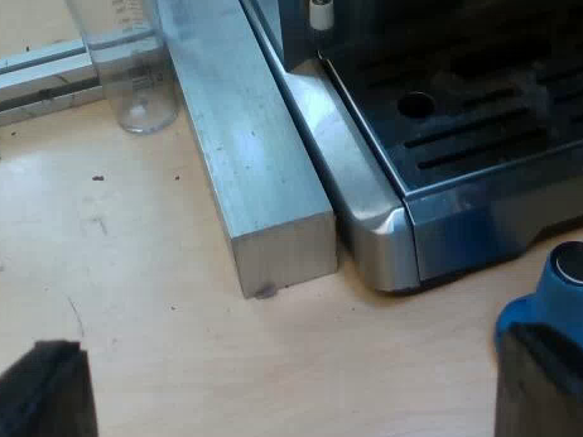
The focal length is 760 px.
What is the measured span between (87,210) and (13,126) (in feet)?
0.316

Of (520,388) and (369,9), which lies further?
(369,9)

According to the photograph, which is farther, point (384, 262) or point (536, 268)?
point (536, 268)

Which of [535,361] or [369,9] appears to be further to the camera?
[369,9]

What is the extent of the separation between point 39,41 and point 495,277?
0.362 meters

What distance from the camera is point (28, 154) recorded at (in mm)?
475

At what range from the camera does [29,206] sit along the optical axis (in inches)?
17.60

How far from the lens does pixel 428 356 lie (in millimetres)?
364

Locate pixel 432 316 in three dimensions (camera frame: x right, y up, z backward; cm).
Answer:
(6.9, -4.8, -37.8)

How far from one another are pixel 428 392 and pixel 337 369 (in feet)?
0.141

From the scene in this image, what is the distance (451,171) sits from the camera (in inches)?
14.23

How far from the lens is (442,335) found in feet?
1.215

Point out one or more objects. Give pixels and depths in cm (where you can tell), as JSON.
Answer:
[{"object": "clear measuring glass", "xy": [119, 25]}, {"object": "blue tamper", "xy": [567, 296], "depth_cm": 30.7}, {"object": "long aluminium bar", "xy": [239, 125], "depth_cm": 40.1}, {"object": "espresso machine", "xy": [491, 37], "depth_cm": 42.0}]

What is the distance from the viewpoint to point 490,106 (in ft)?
1.267

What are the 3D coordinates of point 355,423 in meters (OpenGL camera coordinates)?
(0.029, -0.092, -0.345)

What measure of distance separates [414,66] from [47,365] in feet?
1.107

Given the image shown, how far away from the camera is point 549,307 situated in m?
0.319

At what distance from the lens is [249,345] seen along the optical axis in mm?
375
